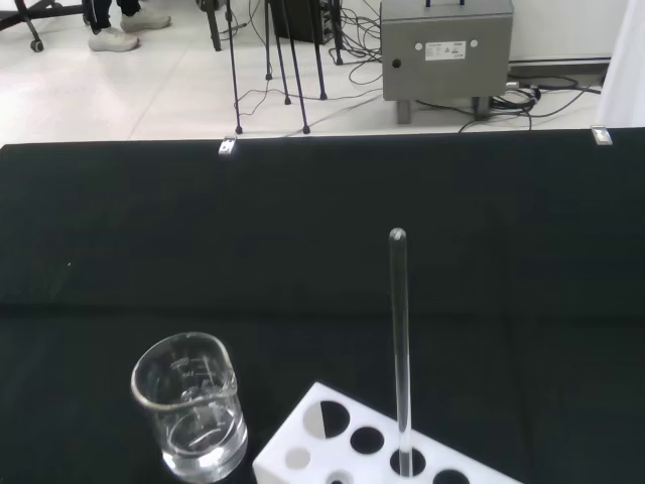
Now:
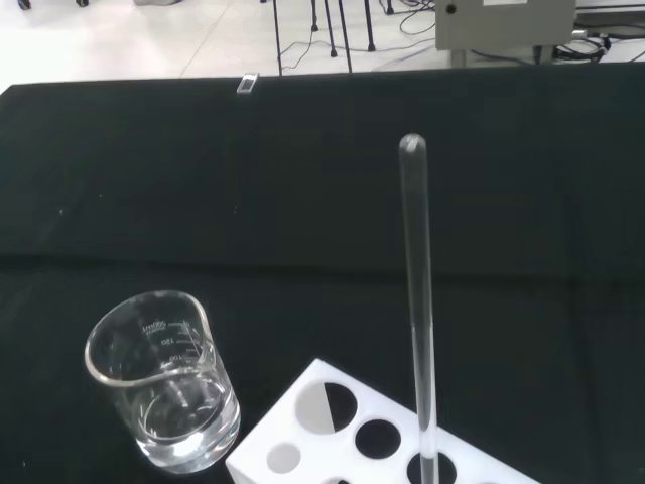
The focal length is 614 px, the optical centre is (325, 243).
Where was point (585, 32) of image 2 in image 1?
[517, 84]
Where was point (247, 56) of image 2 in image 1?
[205, 103]
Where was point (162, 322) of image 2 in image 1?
[186, 358]
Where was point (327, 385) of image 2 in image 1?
[323, 403]
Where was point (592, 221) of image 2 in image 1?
[521, 267]
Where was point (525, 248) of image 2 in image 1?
[470, 290]
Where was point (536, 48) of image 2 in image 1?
[474, 99]
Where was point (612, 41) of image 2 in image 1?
[542, 92]
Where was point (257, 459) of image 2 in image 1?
[277, 460]
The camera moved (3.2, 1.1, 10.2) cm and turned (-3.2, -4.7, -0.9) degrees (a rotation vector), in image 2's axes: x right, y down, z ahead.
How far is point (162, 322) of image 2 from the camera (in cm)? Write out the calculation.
Match in image 1: (186, 358)
Lens distortion: small
Without the rotation = (186, 358) rotated by (3.2, 4.7, 0.9) degrees = (238, 320)
Shift in x = 238 - 162 = 76 px
Pixels from centre = 238 - 325 = -87 px
Depth = (focal length · move right - pixels from centre · move ahead) / shift = (614 · 3.2 - (-87) · 10.2) / 76 = (1964.8 - (-887.4)) / 76 = 2852.2 / 76 = 37.5 cm
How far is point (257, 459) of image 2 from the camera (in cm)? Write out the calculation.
Match in image 1: (277, 460)
Lens distortion: small
Without the rotation = (277, 460) rotated by (3.2, 4.7, 0.9) degrees = (325, 421)
Shift in x = 325 - 257 = 68 px
Pixels from centre = 325 - 325 = 0 px
Depth = (focal length · move right - pixels from centre · move ahead) / shift = (614 · 3.2 - 0 · 10.2) / 68 = (1964.8 - 0) / 68 = 1964.8 / 68 = 28.9 cm
